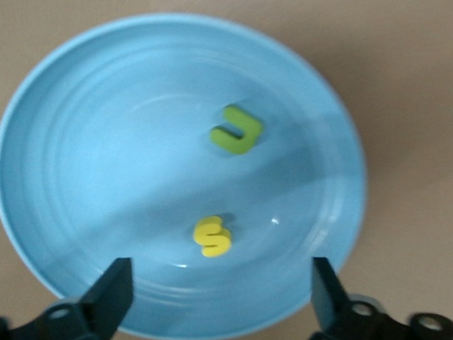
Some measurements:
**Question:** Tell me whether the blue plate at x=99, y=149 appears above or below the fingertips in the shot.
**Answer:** Above

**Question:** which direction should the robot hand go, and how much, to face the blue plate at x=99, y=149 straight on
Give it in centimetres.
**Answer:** 7.1 cm to the left, then 5.7 cm up

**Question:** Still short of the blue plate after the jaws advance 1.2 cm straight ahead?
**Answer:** Yes

